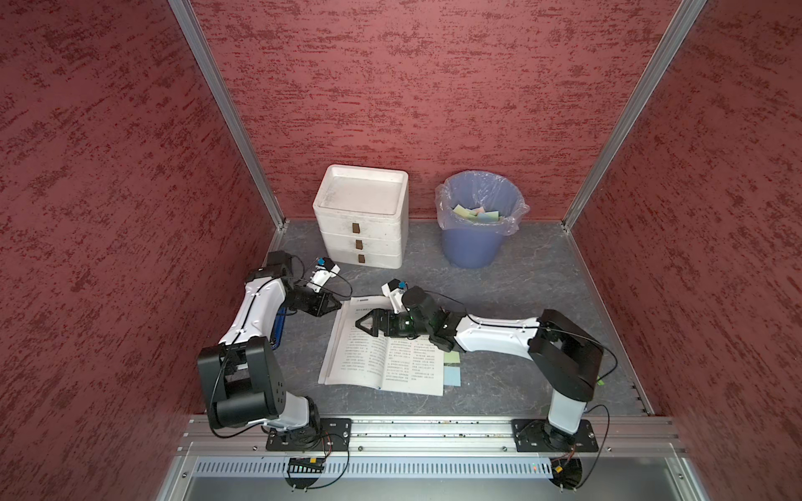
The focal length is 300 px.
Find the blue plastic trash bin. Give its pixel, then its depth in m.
(476, 223), 0.846 m
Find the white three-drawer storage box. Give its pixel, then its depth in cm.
(363, 219), 90.7 cm
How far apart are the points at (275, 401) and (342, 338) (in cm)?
41.2
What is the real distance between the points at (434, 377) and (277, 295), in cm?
48.7
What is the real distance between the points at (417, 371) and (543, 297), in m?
0.49
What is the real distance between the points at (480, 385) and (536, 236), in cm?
62.3
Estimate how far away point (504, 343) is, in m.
0.55
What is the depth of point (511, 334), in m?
0.53
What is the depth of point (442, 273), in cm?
107.3
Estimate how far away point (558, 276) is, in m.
1.07
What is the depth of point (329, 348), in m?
0.90
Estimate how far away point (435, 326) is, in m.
0.68
